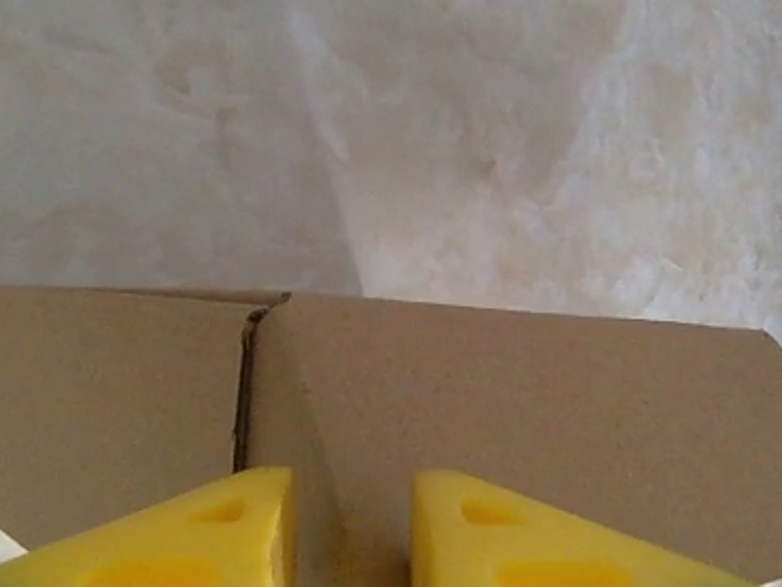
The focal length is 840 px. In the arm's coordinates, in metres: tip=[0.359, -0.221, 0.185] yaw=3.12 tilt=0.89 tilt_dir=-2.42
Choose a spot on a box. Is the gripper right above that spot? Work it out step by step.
Box: at (88, 403)
Where the gripper would land: (325, 504)
Gap right in the image ≈ 0.003 m
Gap up in the image ≈ 0.004 m
Image right, in the arm's axes = (cos(yaw), sin(yaw)) = (cos(3.12), sin(3.12)) = (-1.000, 0.022)
Image up, in the arm's axes = (-sin(yaw), cos(yaw)) = (-0.022, -1.000)
Move = gap right * image right + gap up * image up = 0.003 * (-1.000, 0.022) + 0.004 * (-0.022, -1.000) = (-0.003, -0.004) m
New position = tip + move = (0.359, -0.221) + (-0.003, -0.004) = (0.356, -0.225) m
Length of the move = sqrt((-0.003)^2 + (-0.004)^2) = 0.005 m
Lined up (within 0.02 m)? 0.005 < 0.02, so yes
